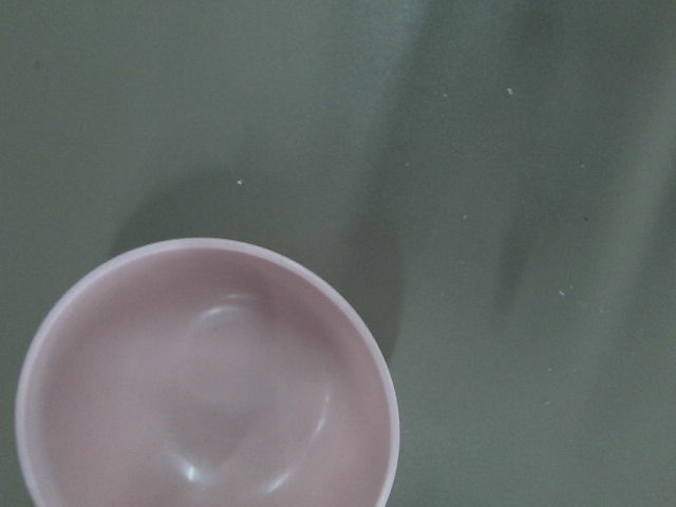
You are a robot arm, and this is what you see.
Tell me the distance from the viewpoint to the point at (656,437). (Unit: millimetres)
222 millimeters, roughly.
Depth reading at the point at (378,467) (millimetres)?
Roughly 178 millimeters from the viewpoint.
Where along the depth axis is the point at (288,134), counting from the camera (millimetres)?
About 217 millimeters from the camera.
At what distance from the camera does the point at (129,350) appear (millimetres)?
211 millimeters or so.
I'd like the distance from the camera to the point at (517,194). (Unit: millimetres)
I'd estimate 215 millimeters.
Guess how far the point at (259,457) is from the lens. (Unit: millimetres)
The depth is 223 millimeters.
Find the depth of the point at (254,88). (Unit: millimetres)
Around 215 millimeters.
